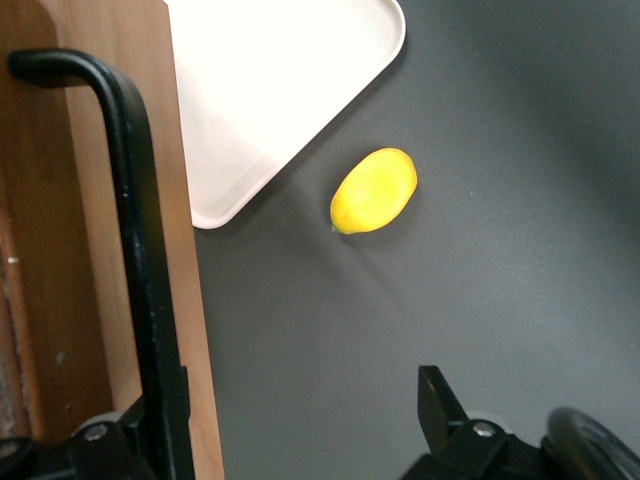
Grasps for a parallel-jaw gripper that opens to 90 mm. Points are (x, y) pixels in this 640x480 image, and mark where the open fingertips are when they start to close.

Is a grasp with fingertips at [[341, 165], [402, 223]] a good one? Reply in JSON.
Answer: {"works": true}

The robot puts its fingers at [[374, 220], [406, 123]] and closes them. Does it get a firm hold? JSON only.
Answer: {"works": false, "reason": "finger_hits_object"}

